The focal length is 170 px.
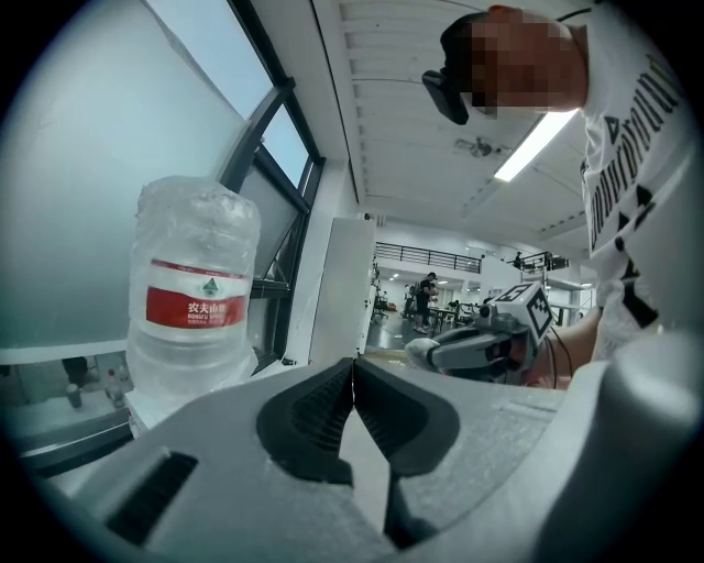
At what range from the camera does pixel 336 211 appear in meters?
1.624

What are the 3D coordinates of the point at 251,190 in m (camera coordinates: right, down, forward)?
(-0.655, -0.578, 0.918)

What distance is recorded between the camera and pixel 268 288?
1.207m

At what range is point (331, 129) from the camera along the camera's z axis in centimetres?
128.5

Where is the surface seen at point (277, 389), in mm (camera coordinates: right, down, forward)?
(-34, 51, 64)

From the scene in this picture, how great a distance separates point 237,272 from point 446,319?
193.77 inches

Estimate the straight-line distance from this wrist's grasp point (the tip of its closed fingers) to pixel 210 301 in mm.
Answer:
275

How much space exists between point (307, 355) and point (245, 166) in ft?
5.069

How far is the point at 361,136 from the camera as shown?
1589 mm

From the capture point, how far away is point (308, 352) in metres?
1.463

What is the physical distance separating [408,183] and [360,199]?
2.861ft

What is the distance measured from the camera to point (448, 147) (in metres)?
1.437

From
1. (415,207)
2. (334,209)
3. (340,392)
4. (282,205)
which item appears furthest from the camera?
(415,207)

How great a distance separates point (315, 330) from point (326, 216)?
44.17 inches

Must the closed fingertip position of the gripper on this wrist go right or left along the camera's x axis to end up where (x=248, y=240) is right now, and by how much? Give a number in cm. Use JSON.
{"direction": "left", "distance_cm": 21.7}

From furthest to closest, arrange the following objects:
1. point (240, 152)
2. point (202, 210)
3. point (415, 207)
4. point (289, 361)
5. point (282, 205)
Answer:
1. point (415, 207)
2. point (289, 361)
3. point (282, 205)
4. point (240, 152)
5. point (202, 210)

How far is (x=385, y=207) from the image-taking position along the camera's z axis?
286.3 cm

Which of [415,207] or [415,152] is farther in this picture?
[415,207]

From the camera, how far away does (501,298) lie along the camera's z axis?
213mm

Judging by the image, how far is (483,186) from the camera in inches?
71.88

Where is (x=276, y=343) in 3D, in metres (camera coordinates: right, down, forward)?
(-0.734, 0.635, 1.491)

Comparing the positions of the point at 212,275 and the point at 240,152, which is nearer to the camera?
the point at 212,275

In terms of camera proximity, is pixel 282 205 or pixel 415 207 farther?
pixel 415 207

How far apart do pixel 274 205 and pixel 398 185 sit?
2.011 metres

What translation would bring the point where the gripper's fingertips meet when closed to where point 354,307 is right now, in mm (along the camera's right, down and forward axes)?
(20, 200, 1356)

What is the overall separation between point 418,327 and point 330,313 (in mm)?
3463

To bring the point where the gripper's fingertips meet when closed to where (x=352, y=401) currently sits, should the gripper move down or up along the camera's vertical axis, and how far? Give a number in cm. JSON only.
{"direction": "down", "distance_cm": 3.0}
